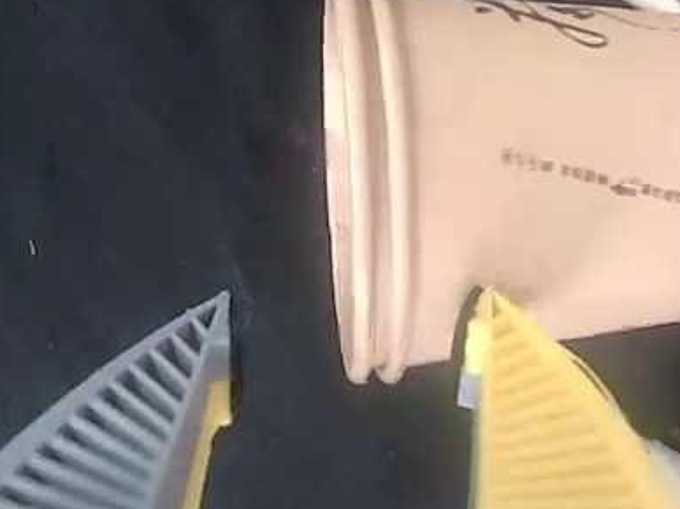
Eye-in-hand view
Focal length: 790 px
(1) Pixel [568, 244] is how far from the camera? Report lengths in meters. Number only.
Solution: 0.141
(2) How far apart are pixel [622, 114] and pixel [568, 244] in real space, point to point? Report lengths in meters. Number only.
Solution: 0.025
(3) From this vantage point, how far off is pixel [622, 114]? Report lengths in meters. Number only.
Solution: 0.138
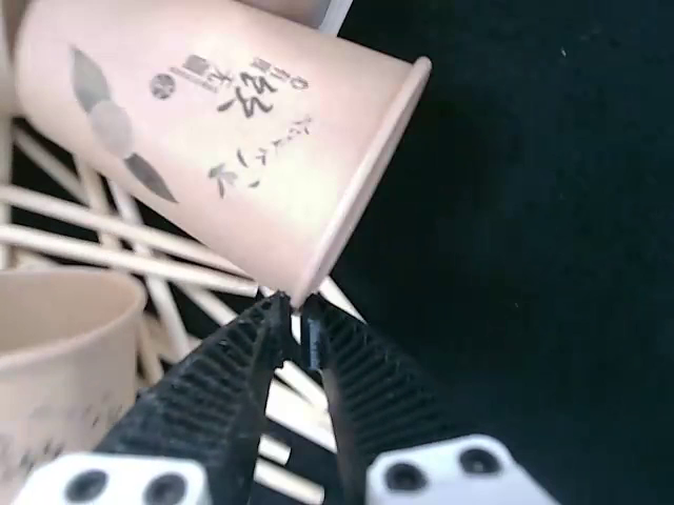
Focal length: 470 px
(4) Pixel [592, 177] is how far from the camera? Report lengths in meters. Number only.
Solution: 0.183
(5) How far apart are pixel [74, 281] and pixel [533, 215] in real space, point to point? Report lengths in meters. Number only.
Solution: 0.168
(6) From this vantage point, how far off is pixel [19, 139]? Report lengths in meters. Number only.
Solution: 0.168
